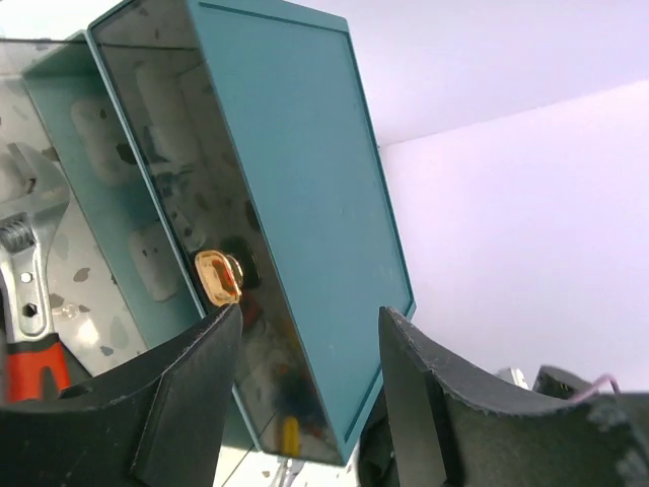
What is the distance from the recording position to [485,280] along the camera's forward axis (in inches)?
32.50

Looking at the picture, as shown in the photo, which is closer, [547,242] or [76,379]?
[76,379]

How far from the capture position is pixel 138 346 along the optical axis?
329 millimetres

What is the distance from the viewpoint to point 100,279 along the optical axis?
0.308 meters

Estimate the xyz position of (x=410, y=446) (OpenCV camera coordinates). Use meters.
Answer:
(0.019, 0.048, 0.095)

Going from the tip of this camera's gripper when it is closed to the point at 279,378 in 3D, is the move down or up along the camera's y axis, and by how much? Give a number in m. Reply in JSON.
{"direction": "down", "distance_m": 0.070}

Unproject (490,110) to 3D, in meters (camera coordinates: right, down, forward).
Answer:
(0.313, -0.269, 0.772)

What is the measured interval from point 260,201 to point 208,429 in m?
0.151

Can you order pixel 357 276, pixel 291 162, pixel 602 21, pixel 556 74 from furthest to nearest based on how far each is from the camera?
pixel 556 74 > pixel 602 21 > pixel 357 276 > pixel 291 162

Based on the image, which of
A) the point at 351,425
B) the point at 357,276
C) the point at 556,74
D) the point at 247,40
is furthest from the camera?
the point at 556,74

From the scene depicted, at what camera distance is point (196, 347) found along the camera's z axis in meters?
0.098

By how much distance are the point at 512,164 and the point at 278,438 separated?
72.5 cm

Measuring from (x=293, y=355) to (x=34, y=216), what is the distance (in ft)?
0.669

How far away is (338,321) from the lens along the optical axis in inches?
12.04

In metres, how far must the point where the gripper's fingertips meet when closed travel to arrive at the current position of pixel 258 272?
0.109

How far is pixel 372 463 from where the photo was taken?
63.2cm

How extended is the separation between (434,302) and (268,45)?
0.716 metres

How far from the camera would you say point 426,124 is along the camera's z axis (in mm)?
821

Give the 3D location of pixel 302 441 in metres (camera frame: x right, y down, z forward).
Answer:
(-0.022, 0.148, 0.299)

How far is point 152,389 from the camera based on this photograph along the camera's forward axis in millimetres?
74

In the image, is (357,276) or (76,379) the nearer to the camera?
(76,379)

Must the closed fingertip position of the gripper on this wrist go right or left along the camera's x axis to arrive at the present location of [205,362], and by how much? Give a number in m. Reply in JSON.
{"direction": "left", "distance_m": 0.025}

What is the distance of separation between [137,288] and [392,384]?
0.929 feet

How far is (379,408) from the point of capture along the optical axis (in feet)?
2.210

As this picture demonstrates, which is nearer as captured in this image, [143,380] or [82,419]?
[82,419]

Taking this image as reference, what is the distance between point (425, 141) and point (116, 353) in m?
0.774

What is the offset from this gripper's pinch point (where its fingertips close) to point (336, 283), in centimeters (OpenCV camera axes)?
(1.2, 0.4, 16.3)
